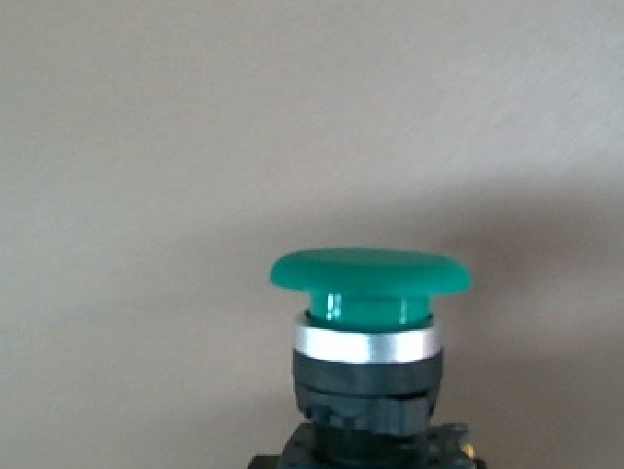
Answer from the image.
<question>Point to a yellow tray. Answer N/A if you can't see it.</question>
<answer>N/A</answer>
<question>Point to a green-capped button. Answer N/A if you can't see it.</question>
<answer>(370, 282)</answer>
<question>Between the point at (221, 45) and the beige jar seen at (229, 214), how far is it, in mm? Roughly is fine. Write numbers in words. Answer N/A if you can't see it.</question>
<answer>N/A</answer>
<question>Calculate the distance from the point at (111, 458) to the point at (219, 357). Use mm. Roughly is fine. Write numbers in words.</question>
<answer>sixty-two millimetres</answer>
